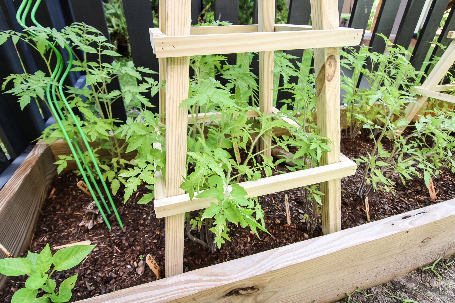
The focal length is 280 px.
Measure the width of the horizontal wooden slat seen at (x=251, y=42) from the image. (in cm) It measures about 3.6 centimeters.
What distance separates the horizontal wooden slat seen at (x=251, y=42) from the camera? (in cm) Looks like 55.2 centimeters.
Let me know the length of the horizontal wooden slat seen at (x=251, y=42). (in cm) Approximately 40.3 centimeters.
